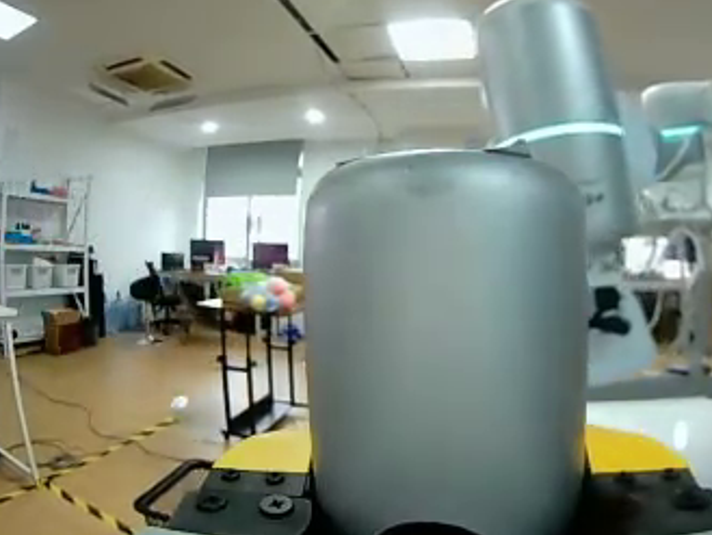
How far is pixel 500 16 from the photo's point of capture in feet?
0.918

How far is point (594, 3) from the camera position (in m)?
2.287

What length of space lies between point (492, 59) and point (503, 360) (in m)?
0.286

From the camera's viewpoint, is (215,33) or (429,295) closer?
(429,295)

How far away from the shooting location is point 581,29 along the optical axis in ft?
0.871

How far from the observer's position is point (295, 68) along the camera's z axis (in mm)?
3807

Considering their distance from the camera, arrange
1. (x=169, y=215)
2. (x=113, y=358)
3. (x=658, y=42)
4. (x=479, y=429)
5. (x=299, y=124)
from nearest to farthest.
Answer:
1. (x=479, y=429)
2. (x=658, y=42)
3. (x=113, y=358)
4. (x=299, y=124)
5. (x=169, y=215)

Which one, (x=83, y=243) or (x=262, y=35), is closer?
(x=262, y=35)

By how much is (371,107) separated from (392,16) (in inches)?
67.17

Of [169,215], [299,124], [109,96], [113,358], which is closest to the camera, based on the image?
[113,358]

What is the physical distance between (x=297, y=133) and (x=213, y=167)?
127.4cm

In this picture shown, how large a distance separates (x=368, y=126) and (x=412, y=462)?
5.289m

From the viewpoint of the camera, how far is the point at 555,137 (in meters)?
0.263

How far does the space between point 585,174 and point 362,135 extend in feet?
17.428

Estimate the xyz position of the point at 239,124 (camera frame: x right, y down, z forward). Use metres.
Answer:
(-1.424, -1.622, 5.095)

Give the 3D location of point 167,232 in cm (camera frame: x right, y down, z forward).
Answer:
(-245.6, -39.7, 557.5)

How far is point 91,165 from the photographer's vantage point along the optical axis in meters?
4.498

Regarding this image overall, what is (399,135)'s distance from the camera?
17.222 feet

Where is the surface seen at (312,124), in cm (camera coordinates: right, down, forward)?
(-53.8, -161.5, 508.8)

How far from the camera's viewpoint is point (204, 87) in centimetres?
421.8

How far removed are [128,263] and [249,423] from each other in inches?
138.98

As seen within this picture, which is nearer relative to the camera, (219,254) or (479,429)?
(479,429)

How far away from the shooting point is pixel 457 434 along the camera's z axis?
0.067m
